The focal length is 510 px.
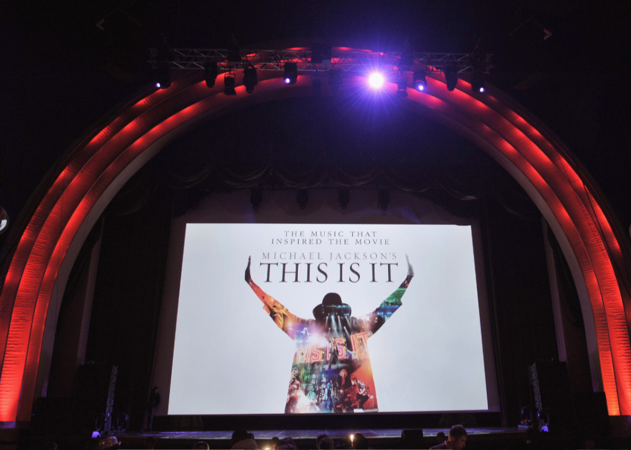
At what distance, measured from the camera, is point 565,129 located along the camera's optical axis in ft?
26.6

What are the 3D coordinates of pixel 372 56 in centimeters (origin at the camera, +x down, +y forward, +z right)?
(-240, 722, 81)

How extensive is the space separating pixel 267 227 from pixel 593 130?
557 centimetres

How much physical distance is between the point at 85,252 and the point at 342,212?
440cm

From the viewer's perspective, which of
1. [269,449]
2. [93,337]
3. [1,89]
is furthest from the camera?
[93,337]

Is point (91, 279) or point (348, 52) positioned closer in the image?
point (348, 52)

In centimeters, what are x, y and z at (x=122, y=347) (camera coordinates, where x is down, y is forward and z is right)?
(204, 843, -320)

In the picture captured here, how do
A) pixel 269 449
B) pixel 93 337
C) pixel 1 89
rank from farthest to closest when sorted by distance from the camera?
pixel 93 337, pixel 1 89, pixel 269 449

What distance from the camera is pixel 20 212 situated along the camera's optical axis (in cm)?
740

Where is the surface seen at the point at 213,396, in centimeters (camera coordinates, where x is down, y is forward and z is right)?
(273, 807, -161)

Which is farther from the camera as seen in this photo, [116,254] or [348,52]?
[116,254]

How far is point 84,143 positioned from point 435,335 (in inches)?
249

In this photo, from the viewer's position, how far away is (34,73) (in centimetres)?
732

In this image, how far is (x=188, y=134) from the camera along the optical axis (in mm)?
8820

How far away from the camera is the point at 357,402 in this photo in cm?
805

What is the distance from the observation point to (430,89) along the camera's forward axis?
8.15m

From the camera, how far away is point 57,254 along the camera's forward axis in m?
7.63

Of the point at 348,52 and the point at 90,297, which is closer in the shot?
the point at 348,52

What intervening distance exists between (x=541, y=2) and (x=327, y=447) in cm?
652

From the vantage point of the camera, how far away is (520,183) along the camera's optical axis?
28.0ft

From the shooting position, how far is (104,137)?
309 inches

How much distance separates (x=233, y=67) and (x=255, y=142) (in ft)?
5.30

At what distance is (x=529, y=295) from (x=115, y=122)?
293 inches
